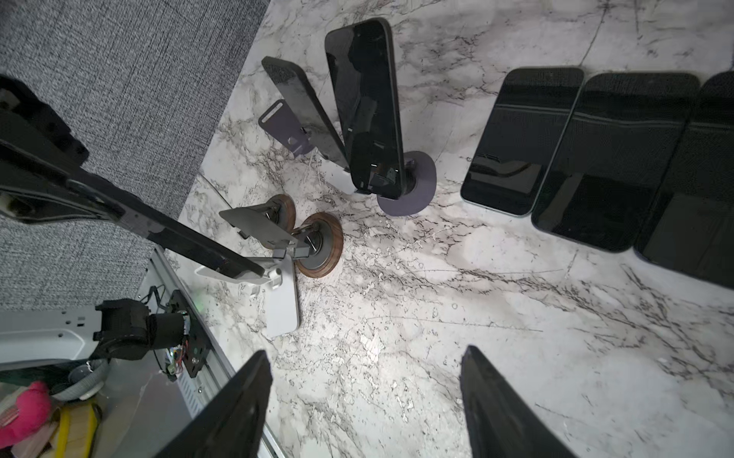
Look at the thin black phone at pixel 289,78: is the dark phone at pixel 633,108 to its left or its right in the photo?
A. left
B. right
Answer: B.
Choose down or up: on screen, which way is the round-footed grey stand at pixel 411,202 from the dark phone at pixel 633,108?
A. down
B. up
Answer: A.
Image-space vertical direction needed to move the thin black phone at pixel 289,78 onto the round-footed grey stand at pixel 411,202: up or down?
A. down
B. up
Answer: A.
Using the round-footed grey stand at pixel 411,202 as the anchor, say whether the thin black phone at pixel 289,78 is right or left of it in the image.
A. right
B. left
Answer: B.
